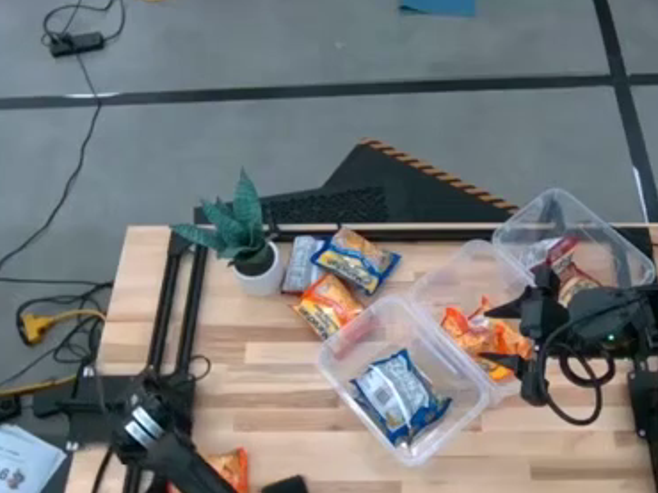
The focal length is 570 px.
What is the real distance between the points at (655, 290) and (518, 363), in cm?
18.5
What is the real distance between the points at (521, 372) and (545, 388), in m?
0.037
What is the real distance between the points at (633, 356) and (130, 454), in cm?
59.3
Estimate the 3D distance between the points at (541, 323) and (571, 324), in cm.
6.0
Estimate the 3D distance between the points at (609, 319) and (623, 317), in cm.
1.4
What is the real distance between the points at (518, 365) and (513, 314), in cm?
9.6
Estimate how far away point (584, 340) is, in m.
0.696
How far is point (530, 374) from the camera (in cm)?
70.8
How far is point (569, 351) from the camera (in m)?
0.712
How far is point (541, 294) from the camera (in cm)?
74.8
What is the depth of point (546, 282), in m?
0.745
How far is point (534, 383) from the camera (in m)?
0.704
